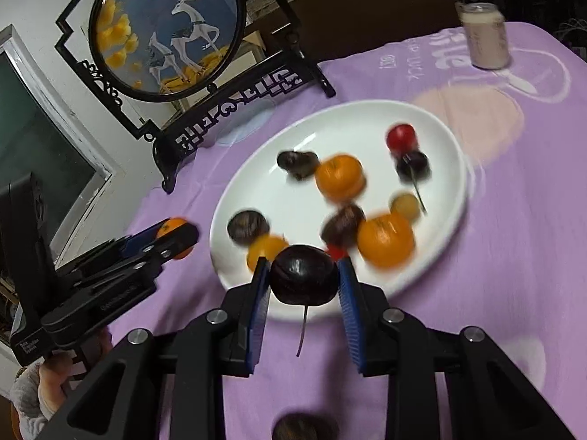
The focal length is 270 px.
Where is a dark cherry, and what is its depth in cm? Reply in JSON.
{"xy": [304, 275], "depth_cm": 10.8}
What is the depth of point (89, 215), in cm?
101.7
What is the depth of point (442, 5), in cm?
73.1
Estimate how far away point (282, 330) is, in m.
0.204
